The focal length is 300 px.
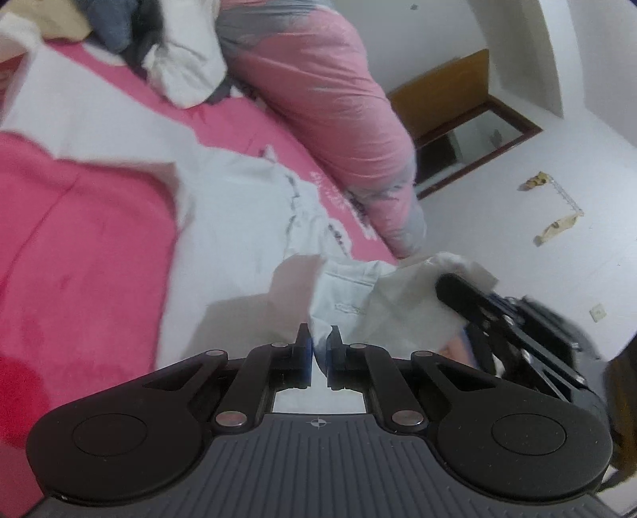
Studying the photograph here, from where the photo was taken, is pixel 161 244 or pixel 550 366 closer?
pixel 550 366

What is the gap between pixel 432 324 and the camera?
175 mm

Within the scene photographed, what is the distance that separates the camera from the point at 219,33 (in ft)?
1.48

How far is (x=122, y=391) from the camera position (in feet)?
0.21

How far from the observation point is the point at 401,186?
99.6cm

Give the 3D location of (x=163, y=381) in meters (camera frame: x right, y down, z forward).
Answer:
(-0.045, 0.034, 0.073)

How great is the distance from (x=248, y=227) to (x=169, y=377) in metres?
0.28

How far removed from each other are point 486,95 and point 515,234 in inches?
62.55

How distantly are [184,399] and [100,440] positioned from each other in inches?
1.02

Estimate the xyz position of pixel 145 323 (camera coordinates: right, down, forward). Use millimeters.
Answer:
(-116, 41, 172)

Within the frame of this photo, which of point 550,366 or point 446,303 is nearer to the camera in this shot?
point 550,366

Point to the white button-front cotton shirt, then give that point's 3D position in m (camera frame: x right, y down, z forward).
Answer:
(239, 215), at (-0.094, -0.055, 0.340)

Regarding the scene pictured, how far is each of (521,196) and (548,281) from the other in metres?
0.65

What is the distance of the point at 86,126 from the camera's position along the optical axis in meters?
0.17

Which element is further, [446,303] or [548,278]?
[548,278]

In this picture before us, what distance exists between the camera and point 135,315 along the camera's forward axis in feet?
0.55

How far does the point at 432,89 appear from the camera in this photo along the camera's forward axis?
80.11 inches

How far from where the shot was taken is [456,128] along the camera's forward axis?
2583 millimetres
